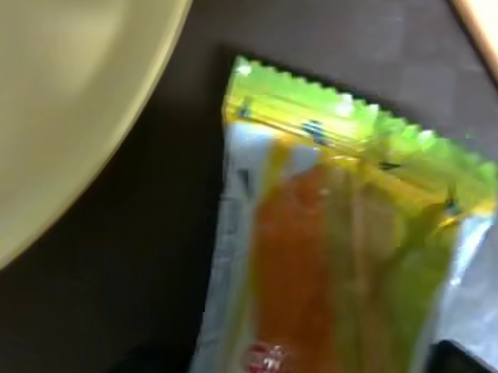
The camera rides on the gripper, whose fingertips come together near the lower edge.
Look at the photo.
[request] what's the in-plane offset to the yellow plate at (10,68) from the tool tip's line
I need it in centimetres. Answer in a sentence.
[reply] Adjust 5.7 cm to the left and 5.9 cm up.
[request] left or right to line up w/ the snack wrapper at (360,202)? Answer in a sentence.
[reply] I'm going with right.
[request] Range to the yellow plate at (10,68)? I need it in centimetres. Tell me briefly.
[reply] About 8.8 cm.
